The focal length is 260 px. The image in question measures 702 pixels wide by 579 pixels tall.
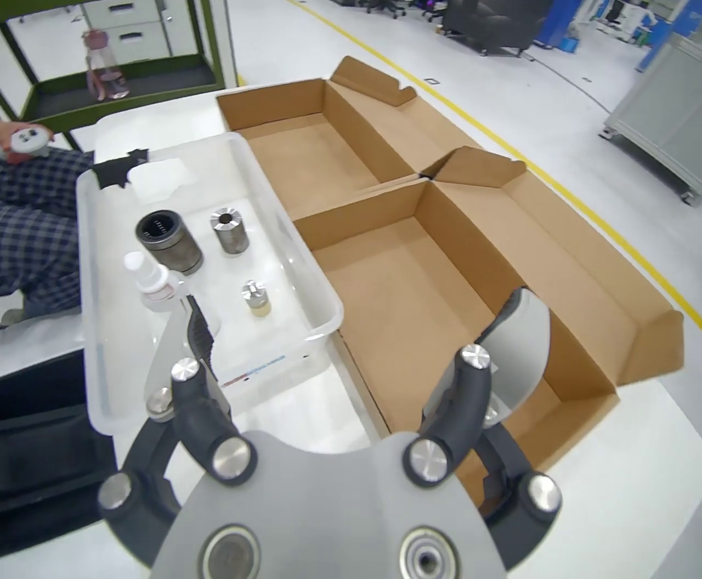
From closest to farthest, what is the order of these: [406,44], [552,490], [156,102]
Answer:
[552,490]
[156,102]
[406,44]

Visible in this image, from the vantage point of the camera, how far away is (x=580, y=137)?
6.899ft

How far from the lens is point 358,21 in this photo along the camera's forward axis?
10.029ft

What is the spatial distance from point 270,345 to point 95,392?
0.157 metres

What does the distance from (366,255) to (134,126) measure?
0.541 meters

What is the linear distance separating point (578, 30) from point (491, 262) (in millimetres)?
6726

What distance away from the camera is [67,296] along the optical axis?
0.510 metres

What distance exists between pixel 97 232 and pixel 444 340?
1.347ft

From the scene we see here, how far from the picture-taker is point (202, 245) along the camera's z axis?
0.367 m

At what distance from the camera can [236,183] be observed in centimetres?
39.1

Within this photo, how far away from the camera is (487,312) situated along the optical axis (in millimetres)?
341

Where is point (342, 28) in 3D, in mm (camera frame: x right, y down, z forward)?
(33, -2857, 2830)

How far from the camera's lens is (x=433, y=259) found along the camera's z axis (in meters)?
0.378

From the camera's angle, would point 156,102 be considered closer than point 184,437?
No

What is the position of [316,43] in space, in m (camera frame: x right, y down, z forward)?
(-0.233, -2.330, 2.476)

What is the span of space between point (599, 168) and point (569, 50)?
3.892 m

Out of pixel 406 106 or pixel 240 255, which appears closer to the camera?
pixel 240 255

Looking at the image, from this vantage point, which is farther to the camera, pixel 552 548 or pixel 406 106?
pixel 406 106

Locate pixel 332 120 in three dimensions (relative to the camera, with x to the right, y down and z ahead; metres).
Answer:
(-0.017, -0.327, 0.531)

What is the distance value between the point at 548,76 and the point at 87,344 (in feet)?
15.435

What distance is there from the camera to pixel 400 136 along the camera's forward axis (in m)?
0.457

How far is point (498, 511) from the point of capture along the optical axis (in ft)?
0.212

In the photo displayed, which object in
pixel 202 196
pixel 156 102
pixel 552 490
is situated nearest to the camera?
pixel 552 490
